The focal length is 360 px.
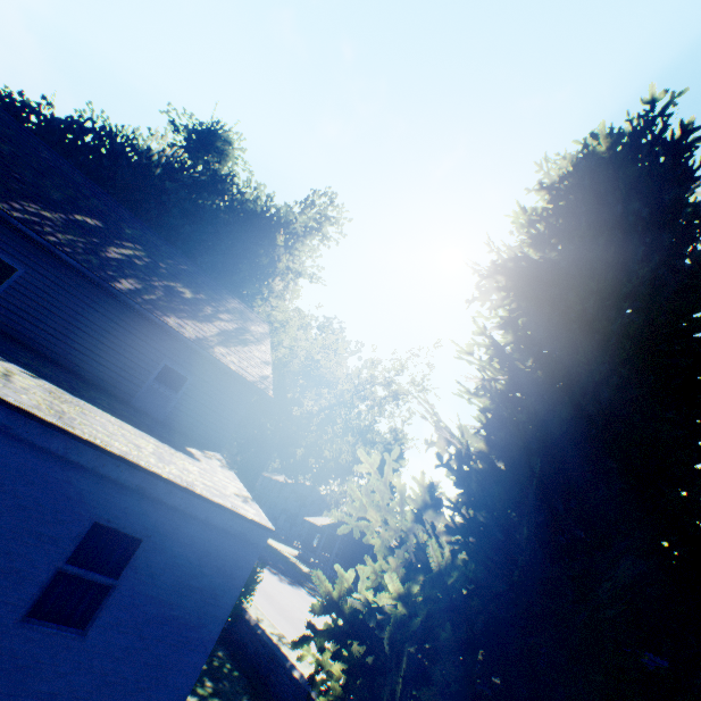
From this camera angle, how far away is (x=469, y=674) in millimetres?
3840

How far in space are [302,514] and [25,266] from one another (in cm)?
6431

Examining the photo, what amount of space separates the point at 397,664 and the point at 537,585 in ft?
6.35

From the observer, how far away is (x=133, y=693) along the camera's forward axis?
19.0 ft

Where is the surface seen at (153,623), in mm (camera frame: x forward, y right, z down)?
(6067, -3299, 4573)

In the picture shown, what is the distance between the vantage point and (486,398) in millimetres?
7322

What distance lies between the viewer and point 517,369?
6715mm

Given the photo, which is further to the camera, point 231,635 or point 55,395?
point 231,635

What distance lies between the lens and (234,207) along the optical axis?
1225 inches

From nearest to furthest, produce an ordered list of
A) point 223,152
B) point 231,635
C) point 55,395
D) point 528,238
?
point 55,395 < point 528,238 < point 231,635 < point 223,152

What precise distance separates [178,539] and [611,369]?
24.1 ft

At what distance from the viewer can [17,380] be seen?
6237 millimetres

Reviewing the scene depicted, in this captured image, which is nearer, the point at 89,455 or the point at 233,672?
the point at 89,455

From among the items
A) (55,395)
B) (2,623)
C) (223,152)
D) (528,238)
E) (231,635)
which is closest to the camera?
(2,623)

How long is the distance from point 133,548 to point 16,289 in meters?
7.45

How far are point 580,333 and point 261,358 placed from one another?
11635mm

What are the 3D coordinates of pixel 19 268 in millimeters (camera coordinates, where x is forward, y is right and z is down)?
(9263, -8469, -2090)

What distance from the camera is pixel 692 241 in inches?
258

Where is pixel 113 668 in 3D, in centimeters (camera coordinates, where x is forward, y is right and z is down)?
(567, -373, 499)

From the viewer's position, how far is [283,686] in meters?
8.84

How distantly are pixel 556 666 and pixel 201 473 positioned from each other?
6951 mm

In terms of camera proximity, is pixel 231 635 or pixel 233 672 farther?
pixel 231 635

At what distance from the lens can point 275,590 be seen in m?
21.0
